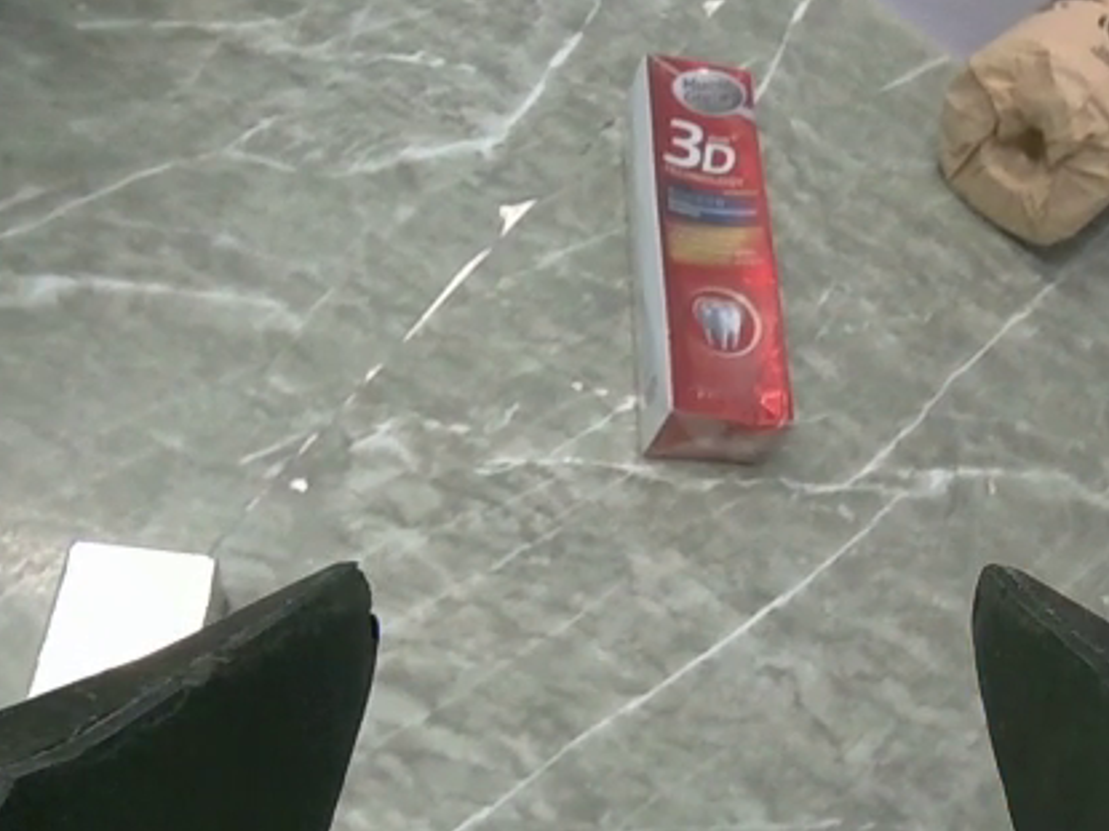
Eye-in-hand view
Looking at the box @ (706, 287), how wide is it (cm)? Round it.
6cm.
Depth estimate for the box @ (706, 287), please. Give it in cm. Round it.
45cm.
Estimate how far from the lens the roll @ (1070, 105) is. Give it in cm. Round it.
50cm.
